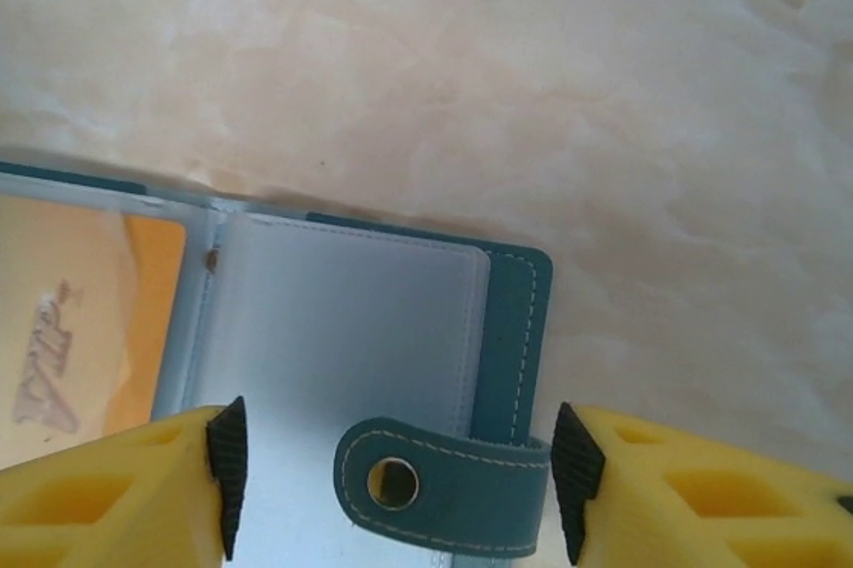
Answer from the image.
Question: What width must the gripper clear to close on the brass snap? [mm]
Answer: ~10 mm

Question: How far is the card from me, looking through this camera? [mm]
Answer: ~139 mm

